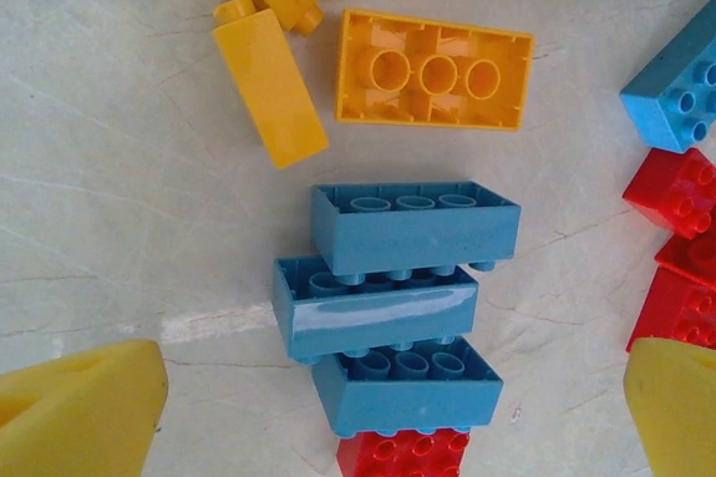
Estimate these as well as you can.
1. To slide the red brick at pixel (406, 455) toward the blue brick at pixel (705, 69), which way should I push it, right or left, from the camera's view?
Right
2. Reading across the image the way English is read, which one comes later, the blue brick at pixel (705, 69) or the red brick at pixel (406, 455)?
The blue brick
